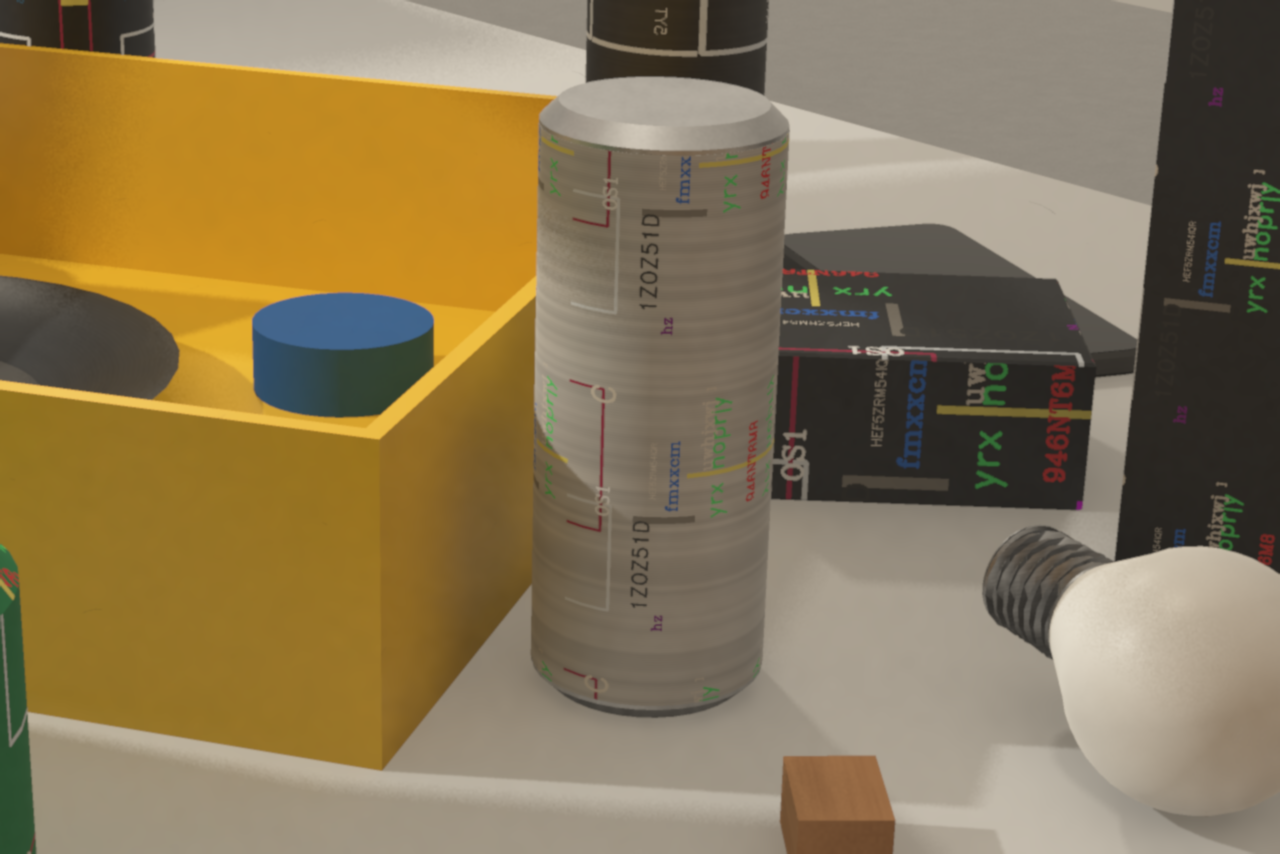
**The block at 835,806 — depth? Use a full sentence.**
Along the camera's viewing axis, the block at 835,806 is 19 inches out.

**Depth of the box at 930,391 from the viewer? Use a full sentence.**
In camera coordinates, the box at 930,391 has a depth of 26 inches.

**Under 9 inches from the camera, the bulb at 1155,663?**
No

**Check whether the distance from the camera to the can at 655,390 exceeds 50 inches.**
No

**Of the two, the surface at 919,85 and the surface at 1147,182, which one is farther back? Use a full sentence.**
Depth comparison of the surface at 919,85 and the surface at 1147,182: the farther is the surface at 919,85.

